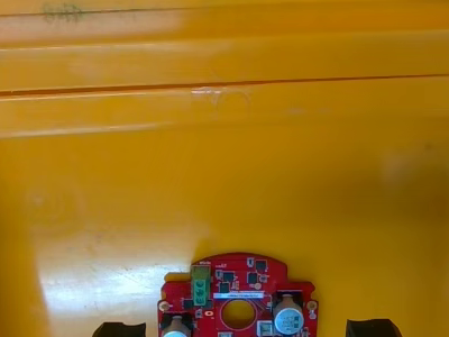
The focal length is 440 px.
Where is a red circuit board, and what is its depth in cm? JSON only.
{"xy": [238, 322], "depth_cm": 25.3}
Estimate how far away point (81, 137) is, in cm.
22.0
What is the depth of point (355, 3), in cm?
20.3
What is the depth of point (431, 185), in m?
0.236
